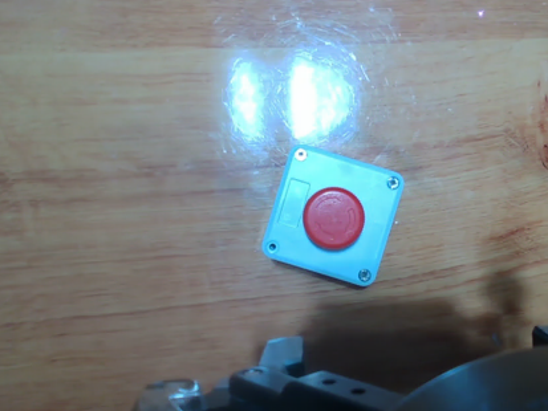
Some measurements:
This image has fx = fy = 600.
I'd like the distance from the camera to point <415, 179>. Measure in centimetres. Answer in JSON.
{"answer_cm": 42.2}
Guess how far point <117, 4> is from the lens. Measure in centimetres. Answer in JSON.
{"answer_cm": 43.4}
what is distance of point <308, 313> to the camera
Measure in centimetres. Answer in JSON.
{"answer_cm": 43.0}
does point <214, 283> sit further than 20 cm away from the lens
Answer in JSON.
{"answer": true}
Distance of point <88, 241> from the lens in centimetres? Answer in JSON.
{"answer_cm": 43.9}
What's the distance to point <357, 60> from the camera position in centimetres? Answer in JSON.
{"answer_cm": 42.3}
